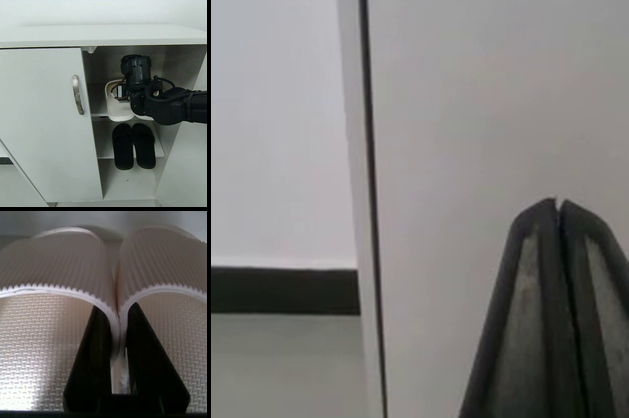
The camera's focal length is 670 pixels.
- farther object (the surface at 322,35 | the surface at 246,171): the surface at 246,171
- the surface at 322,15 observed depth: 16.4 inches
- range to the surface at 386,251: 10.1 inches
